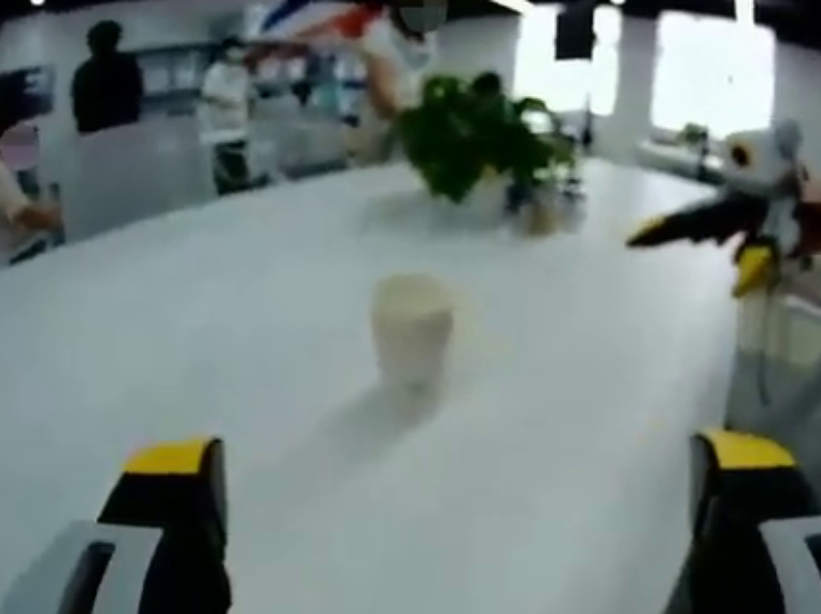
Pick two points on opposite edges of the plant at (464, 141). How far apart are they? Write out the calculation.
Actual size ≈ 33.0 cm
Endpoints: (399, 124), (556, 166)
Apparent size = √((556 − 399)² + (166 − 124)²) = 163 px
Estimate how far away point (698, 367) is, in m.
0.424
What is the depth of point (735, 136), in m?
0.300
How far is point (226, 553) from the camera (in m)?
0.205
